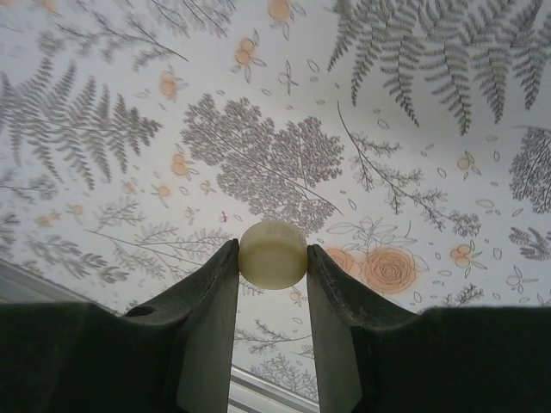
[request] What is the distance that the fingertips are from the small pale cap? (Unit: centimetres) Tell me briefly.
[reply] The straight-line distance between the gripper tips and the small pale cap is 1 cm.
